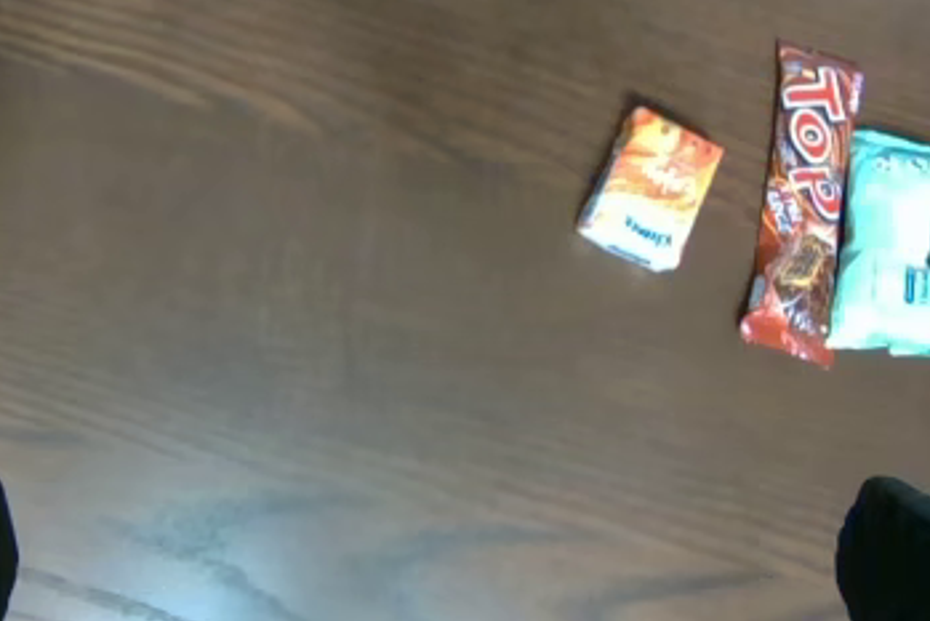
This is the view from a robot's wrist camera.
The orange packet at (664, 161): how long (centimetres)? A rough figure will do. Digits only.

8

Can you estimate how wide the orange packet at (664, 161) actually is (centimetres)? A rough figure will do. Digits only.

5

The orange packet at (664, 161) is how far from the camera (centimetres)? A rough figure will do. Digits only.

46

